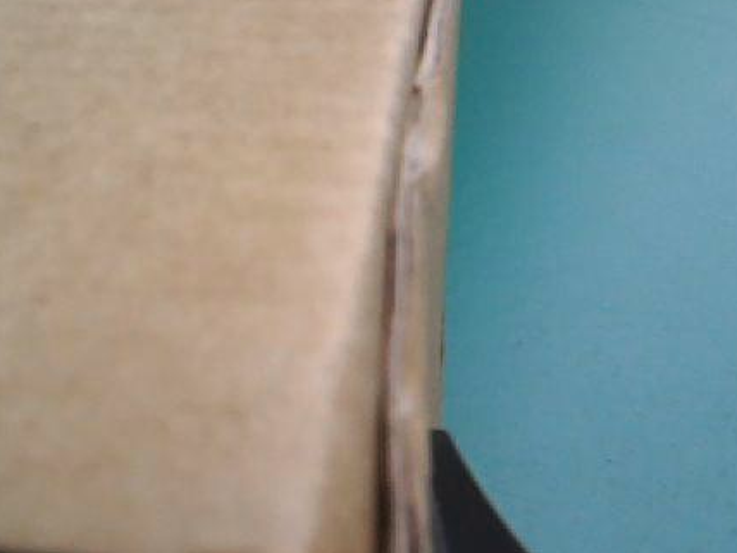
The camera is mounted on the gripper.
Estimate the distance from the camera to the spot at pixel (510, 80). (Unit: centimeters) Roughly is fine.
34 cm
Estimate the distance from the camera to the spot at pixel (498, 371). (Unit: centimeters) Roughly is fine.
26 cm
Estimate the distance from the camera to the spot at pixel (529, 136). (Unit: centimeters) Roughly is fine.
32 cm
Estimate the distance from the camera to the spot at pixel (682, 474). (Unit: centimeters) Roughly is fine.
24 cm
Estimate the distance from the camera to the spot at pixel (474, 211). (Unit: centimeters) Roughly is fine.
30 cm
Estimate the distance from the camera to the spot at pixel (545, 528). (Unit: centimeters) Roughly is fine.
23 cm
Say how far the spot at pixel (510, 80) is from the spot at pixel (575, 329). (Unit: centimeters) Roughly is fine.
12 cm
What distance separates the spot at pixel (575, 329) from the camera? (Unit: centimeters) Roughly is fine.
27 cm
